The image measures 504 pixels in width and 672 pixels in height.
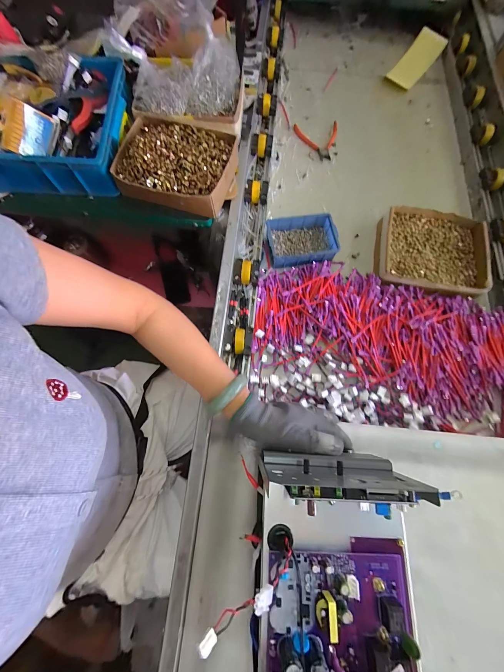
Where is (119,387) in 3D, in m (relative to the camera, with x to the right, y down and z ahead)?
(-0.237, 0.092, 0.473)

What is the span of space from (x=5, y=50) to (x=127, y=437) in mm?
851

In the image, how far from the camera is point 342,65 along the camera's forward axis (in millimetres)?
819

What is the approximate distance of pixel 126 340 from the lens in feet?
2.680

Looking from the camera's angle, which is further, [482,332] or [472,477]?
[482,332]

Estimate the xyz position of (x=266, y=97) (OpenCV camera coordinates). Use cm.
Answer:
(3.8, -62.1, 69.1)

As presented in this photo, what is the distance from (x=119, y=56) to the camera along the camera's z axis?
0.551 metres

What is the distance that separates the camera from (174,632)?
0.336 meters

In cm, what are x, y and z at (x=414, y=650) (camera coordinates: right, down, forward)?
(13.6, 26.4, 22.3)

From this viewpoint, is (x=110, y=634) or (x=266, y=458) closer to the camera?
(x=266, y=458)

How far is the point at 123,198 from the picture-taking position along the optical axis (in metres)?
0.555

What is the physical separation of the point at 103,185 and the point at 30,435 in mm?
527

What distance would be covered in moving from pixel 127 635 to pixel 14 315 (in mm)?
691

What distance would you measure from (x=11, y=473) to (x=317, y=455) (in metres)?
0.277

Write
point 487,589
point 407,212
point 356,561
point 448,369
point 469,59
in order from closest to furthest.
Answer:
point 356,561 → point 487,589 → point 448,369 → point 407,212 → point 469,59

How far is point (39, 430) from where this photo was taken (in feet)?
0.623

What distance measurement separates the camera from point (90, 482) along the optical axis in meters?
0.225

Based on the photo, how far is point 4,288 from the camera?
19.5 centimetres

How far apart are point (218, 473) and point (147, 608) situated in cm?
54.2

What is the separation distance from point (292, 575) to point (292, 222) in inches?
23.06

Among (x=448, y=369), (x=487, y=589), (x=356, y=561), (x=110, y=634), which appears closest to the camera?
(x=356, y=561)

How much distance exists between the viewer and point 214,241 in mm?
584

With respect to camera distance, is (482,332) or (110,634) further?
(110,634)
